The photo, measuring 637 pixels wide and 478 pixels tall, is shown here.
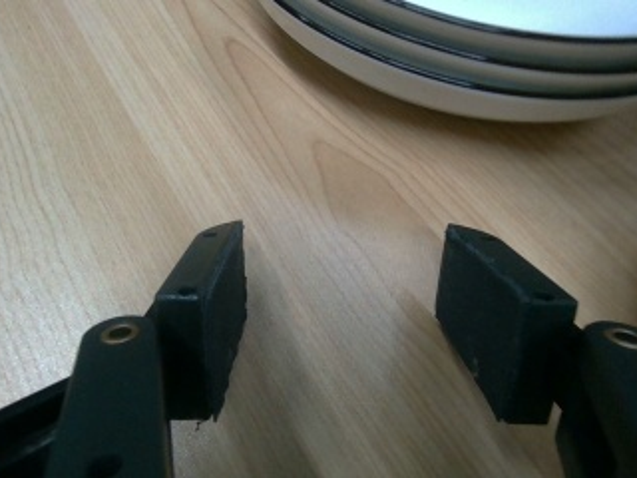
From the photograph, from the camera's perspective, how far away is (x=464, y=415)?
101mm

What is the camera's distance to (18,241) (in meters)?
0.111

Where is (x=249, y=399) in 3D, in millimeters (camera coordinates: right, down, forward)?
(-16, 36, 98)

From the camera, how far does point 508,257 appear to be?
0.081 m

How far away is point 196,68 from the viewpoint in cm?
15.2

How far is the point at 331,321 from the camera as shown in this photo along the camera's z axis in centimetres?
10.9

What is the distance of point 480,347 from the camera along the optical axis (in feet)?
0.262

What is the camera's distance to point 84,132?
0.434ft

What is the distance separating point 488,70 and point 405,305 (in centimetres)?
6.1

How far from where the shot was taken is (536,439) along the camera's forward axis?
10.0 centimetres

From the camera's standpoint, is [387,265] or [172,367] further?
[387,265]

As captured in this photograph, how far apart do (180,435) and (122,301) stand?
3.6 cm

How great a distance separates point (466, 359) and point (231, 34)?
142 millimetres

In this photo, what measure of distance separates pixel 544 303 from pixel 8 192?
0.135 m

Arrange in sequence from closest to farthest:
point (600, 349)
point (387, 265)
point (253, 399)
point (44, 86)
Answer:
1. point (600, 349)
2. point (253, 399)
3. point (387, 265)
4. point (44, 86)

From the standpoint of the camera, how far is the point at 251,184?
0.128 m

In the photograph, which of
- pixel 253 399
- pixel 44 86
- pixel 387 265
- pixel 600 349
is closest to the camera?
pixel 600 349

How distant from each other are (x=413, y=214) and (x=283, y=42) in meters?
0.086

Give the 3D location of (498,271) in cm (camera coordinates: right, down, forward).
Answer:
(3.1, 0.6, 7.5)

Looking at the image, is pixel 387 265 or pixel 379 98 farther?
pixel 379 98

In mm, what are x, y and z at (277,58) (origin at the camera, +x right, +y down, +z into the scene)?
(-15, -66, 158)

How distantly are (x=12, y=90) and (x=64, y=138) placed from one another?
30mm

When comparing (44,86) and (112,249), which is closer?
(112,249)
